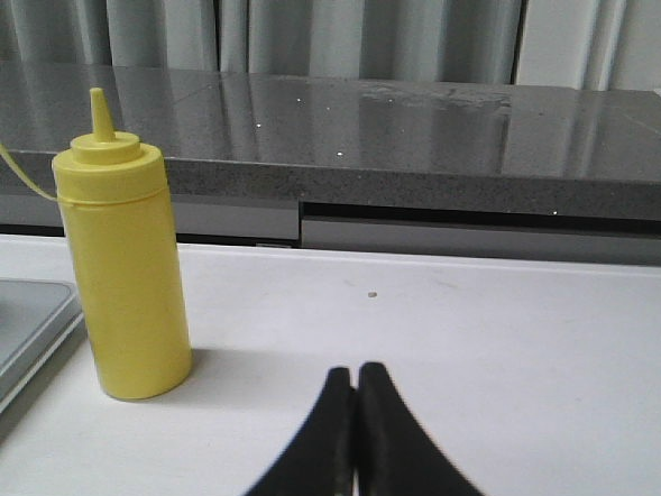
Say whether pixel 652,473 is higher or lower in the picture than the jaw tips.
In the picture, pixel 652,473 appears lower than the jaw tips.

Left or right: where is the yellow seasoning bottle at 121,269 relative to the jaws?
left

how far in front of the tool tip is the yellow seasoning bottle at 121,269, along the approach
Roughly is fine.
About 20 cm along the axis.

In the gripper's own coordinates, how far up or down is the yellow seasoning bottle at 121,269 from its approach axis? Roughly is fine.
Shift 5 cm down.

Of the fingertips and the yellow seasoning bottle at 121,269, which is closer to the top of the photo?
The yellow seasoning bottle at 121,269 is closer to the top edge than the fingertips.

